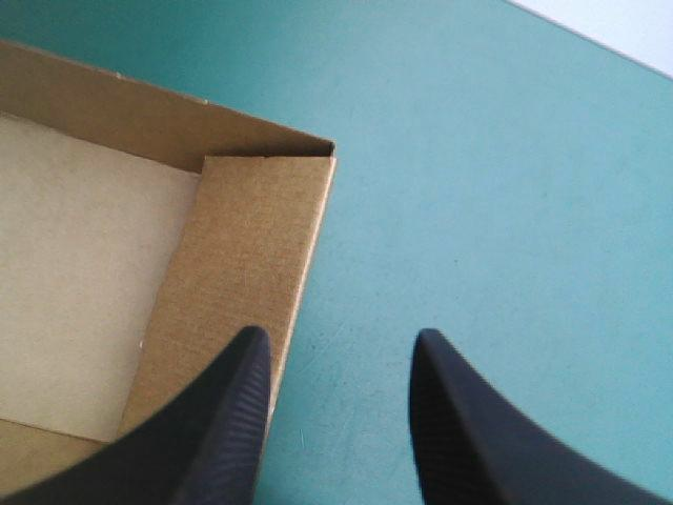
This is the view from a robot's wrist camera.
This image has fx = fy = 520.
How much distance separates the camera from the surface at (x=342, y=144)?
38.0 cm

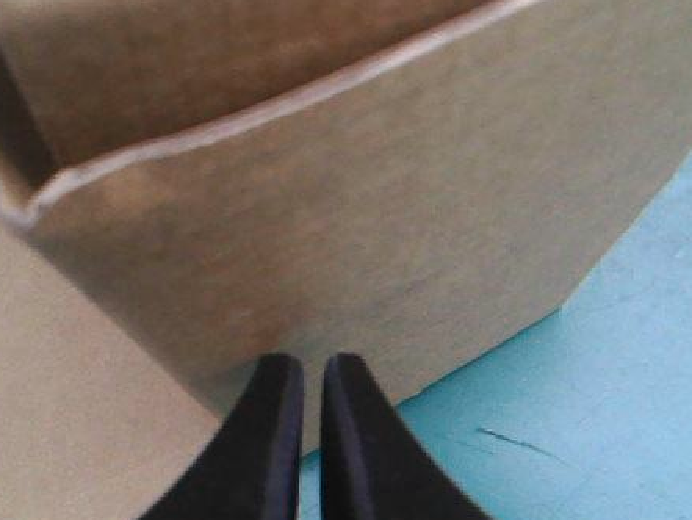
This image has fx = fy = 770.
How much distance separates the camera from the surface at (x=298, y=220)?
9.4 cm

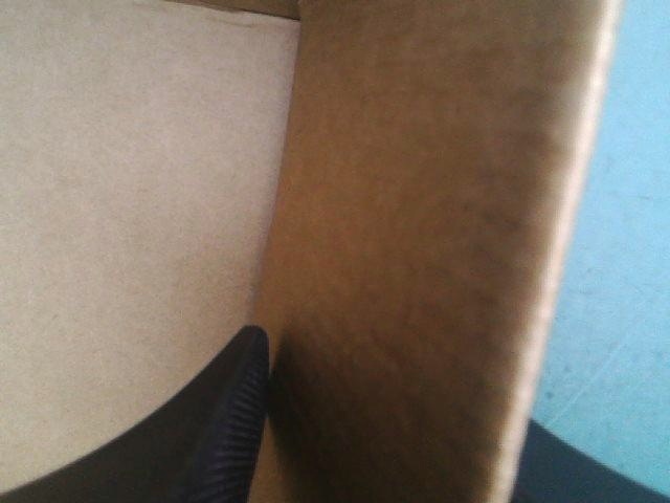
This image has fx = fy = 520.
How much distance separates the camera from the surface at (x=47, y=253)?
15.6 cm

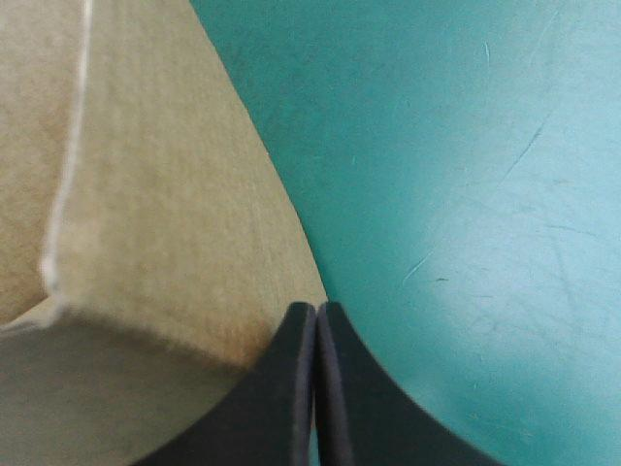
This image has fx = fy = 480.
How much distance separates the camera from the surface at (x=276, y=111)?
29.0 cm

